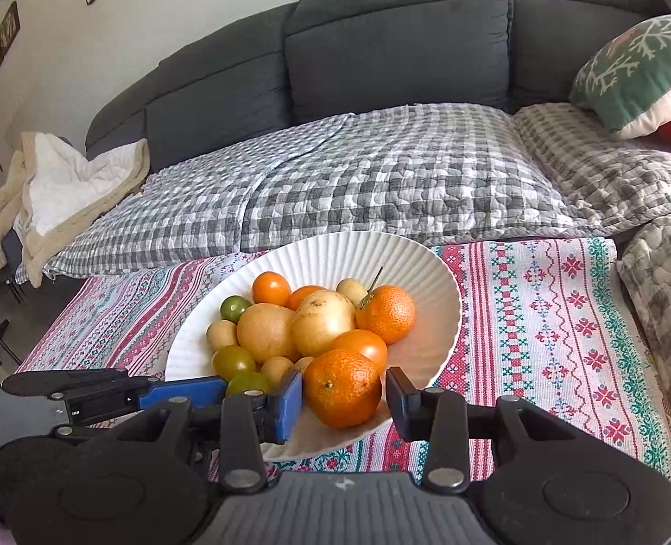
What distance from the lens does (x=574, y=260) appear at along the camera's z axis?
0.215m

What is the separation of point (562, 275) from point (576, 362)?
0.077 metres

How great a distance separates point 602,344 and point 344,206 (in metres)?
0.272

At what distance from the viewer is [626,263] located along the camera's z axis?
0.620ft

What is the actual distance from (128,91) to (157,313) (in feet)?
4.194

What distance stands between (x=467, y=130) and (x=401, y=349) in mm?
418

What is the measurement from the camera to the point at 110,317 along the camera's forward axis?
39.9 centimetres

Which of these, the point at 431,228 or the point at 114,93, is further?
the point at 114,93

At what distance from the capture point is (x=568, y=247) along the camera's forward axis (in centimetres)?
21.9

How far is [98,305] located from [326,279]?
15.53 inches

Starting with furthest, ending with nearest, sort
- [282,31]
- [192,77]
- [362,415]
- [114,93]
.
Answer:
[114,93] → [192,77] → [282,31] → [362,415]

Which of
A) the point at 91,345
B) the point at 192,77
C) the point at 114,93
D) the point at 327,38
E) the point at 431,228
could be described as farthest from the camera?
the point at 114,93

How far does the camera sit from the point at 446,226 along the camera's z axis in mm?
298

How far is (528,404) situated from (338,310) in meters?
0.141

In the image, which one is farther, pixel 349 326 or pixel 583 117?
pixel 583 117

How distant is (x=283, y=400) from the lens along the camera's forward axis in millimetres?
97

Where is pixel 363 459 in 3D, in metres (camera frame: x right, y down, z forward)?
(0.015, 0.101, 0.167)

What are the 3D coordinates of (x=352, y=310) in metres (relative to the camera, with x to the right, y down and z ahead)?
(0.011, 0.024, 0.218)

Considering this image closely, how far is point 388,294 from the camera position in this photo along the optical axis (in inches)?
8.00

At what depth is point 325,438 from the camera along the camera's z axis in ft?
0.497

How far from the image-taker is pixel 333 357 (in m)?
0.162

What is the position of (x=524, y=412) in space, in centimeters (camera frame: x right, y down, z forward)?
(5.0, 3.6, 7.6)

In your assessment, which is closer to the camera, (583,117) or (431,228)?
(431,228)
